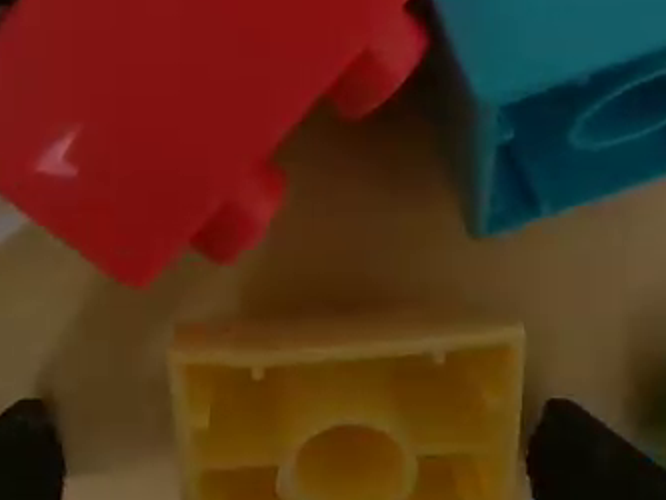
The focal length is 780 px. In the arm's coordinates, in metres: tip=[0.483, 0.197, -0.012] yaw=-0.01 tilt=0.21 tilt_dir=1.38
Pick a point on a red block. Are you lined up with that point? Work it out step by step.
Red block: at (193, 25)
Where the gripper would land: (291, 445)
Gap right in the picture: about -0.008 m
Gap up in the picture: about 0.052 m
Picture right, in the arm's axes = (cos(yaw), sin(yaw)) = (cos(-0.01), sin(-0.01)) = (1.000, -0.010)
Picture up, in the arm's axes = (-sin(yaw), cos(yaw)) = (0.010, 1.000)
Move = gap right * picture right + gap up * picture up = -0.008 * (1.000, -0.010) + 0.052 * (0.010, 1.000) = (-0.007, 0.052) m
Goal = tip + move = (0.483, 0.197) + (-0.007, 0.052) = (0.476, 0.249) m
Distance to move = sqrt((-0.007)^2 + 0.052^2) = 0.052 m
Lined up (within 0.02 m)? 0.052 >= 0.02, so no
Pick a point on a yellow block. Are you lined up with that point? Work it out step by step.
Yellow block: at (351, 473)
Where the gripper would land: (291, 445)
Gap right in the picture: about 0.006 m
Gap up in the picture: about 0.006 m (measured parallel to the ground, though from here the point appears below the landing spot)
Picture right, in the arm's axes = (cos(yaw), sin(yaw)) = (cos(-0.01), sin(-0.01)) = (1.000, -0.010)
Picture up, in the arm's axes = (-sin(yaw), cos(yaw)) = (0.010, 1.000)
Move = gap right * picture right + gap up * picture up = 0.006 * (1.000, -0.010) + 0.006 * (0.010, 1.000) = (0.006, 0.006) m
Goal = tip + move = (0.483, 0.197) + (0.006, 0.006) = (0.489, 0.203) m
Distance to move = sqrt(0.006^2 + 0.006^2) = 0.008 m
Lined up (within 0.02 m)? 0.008 < 0.02, so yes
